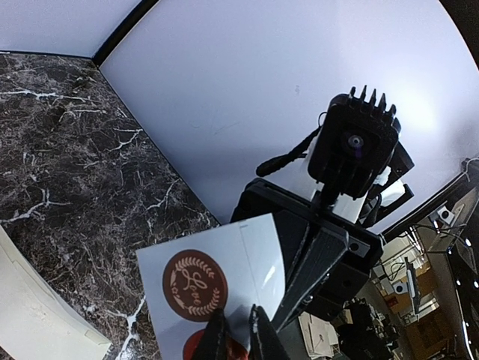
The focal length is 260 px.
A crop window starts centred on the image; to bring it closer to the envelope @ (40, 328), should it slide right or left?
=> left
To open up the sideways distance to the envelope @ (40, 328), should the arm shift left or right as seen by the wrist camera?
=> right
